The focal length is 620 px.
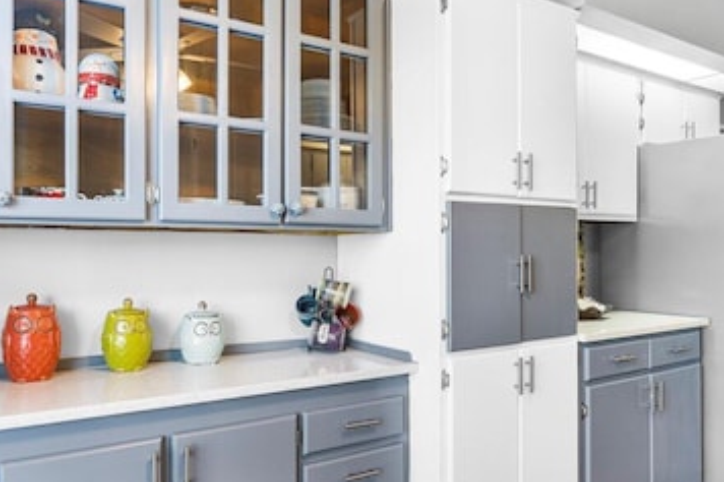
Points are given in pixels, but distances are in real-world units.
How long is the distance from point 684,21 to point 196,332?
2.68 meters

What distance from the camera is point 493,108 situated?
2.29m

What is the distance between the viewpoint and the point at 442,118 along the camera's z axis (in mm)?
2186

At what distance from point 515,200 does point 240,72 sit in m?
1.10

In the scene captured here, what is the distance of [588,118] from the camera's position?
3119mm

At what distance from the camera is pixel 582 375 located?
8.47ft

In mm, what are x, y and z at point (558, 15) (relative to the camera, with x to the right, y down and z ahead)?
(788, -907, 2524)

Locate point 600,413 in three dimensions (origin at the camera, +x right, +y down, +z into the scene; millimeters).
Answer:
(1008, 730, 2636)

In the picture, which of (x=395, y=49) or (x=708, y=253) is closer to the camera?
(x=395, y=49)

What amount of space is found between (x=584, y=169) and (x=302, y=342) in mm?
1632

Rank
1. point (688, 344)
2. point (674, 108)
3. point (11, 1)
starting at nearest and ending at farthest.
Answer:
point (11, 1)
point (688, 344)
point (674, 108)

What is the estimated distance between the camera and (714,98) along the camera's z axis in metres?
3.95

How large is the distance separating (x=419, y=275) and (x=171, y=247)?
92cm

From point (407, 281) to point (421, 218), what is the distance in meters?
0.24

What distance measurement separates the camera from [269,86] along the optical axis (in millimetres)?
2132

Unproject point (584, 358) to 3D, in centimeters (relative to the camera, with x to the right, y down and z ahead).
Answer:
(92, 49, 259)

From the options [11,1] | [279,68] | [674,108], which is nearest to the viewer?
[11,1]

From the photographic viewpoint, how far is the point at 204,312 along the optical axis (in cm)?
222

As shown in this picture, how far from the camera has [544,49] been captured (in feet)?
8.10

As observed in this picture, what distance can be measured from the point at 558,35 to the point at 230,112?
53.8 inches

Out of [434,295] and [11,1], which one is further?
[434,295]

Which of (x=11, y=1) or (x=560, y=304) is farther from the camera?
(x=560, y=304)

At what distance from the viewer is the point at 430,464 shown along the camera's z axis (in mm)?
2173
